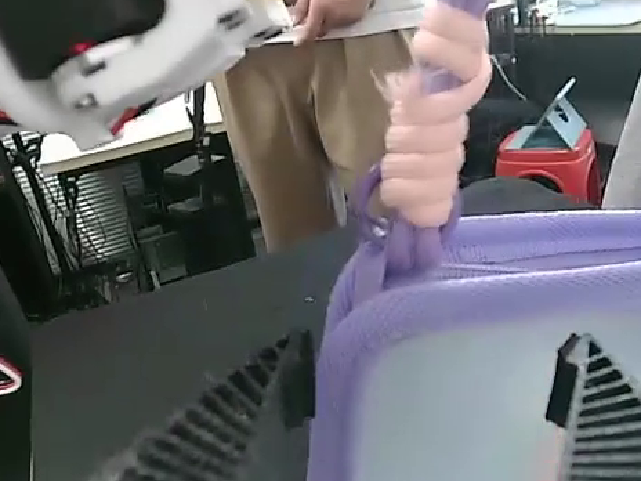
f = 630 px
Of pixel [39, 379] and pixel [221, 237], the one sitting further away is pixel [221, 237].
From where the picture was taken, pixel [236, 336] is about 58cm away.
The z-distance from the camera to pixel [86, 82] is 11cm.
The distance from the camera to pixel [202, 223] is 161cm.
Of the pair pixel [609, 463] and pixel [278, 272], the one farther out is pixel [278, 272].
